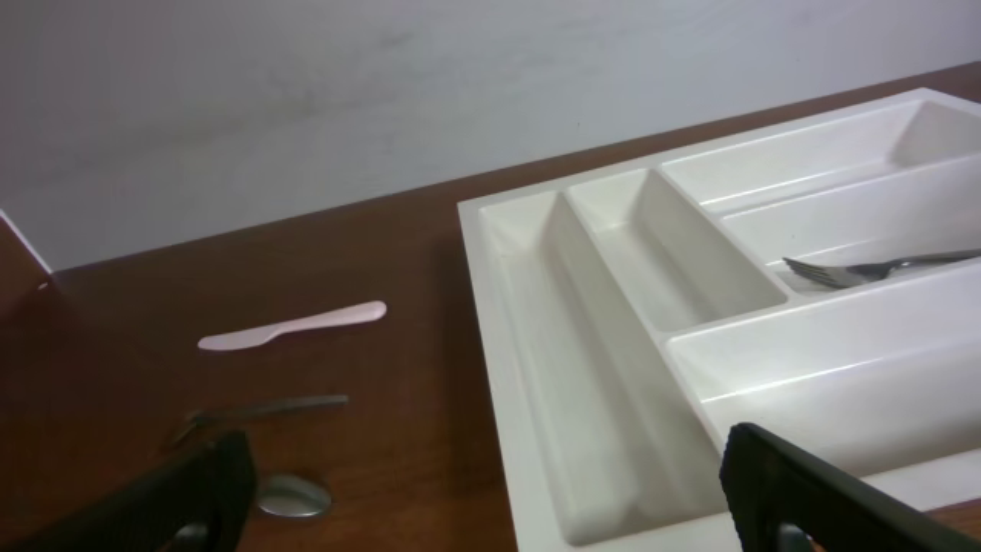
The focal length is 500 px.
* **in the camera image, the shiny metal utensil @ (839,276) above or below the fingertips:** above
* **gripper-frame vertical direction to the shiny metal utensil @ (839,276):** down
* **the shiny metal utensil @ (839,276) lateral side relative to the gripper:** right
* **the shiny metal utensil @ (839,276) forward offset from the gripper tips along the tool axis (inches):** 9.2
